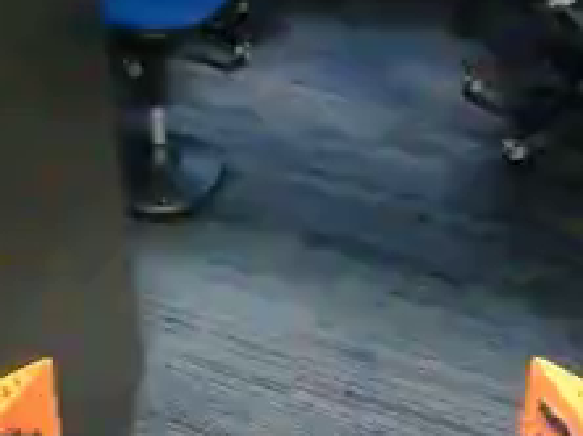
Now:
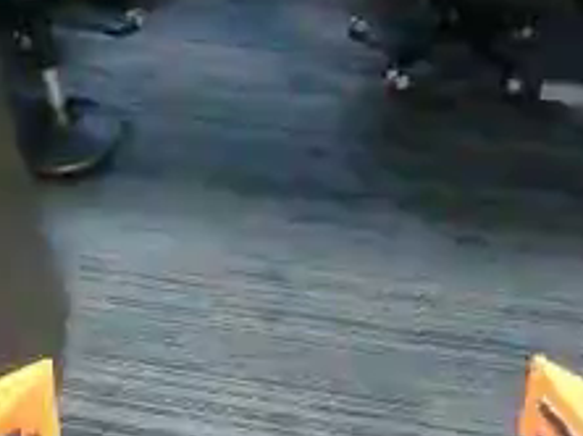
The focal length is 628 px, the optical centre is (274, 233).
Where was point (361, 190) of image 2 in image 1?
[467, 269]
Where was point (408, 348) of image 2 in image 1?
out of view
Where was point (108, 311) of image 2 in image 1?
[188, 372]
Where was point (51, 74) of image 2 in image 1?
[158, 112]
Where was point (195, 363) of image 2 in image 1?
out of view
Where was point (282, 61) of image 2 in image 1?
[390, 116]
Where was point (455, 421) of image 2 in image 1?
out of view
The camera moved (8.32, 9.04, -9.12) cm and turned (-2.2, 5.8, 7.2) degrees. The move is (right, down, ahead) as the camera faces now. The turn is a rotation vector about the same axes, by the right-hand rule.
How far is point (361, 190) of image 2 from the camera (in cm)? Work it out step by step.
In image 1: (467, 269)
Lens distortion: small
Corrected for the turn = (467, 269) rotated by (2.2, -5.8, -7.2) degrees = (401, 224)
Disparity in x = 401 - 361 = 40 px
Pixels from centre = 401 - 274 = 127 px
Depth = (focal length * move right - pixels from centre * move ahead) / disparity = (628 * 8.32 - 127 * (-9.12)) / 40 = (5224.96 - (-1158.24)) / 40 = 6383.2 / 40 = 159.6 cm
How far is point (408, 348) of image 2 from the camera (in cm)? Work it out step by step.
In image 1: out of view, so can't triangulate
Depth by eye ~ 128.1 cm
